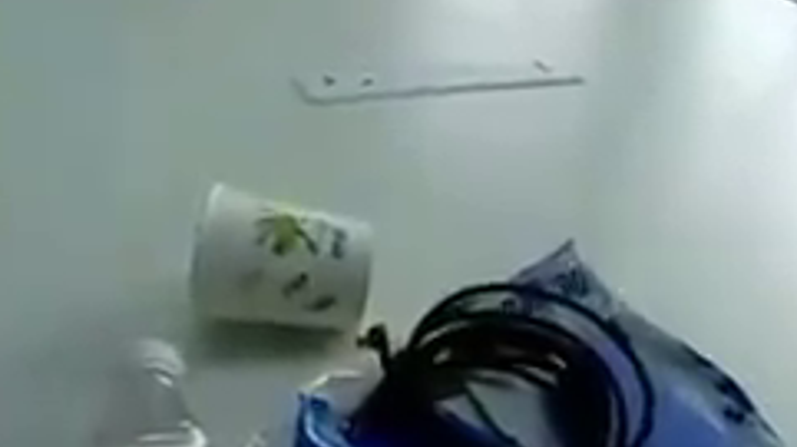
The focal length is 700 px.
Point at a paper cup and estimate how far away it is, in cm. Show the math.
Pixel: (272, 263)
Edges: (193, 250), (367, 266)
Apparent size = √((367 − 193)² + (266 − 250)²) = 175 px
Real size ≈ 8.0 cm
Distance = focal length × real size / apparent size = 700 × 8.0 / 175 = 32.0 cm
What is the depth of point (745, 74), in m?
0.76
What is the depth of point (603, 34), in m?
0.80
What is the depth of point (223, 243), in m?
0.31
